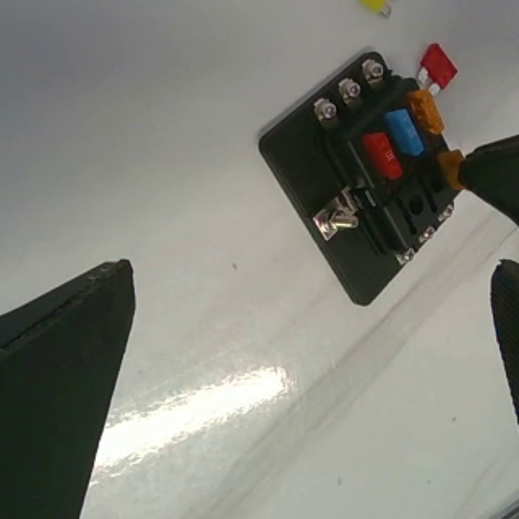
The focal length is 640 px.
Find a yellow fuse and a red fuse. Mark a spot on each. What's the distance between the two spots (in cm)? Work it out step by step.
Yellow fuse: at (420, 101), depth ≈ 25.5 cm
Red fuse: at (378, 148), depth ≈ 24.1 cm
Difference across the image ≈ 2.7 cm
Depth difference = 25.5 − 24.1 = 1.4 cm
Straight-line distance = √(difference across the image² + depth difference²) = √(2.7² + 1.4²) = 3.0 cm
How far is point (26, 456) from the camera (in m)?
0.092
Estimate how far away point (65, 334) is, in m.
0.103
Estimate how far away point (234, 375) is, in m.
0.237
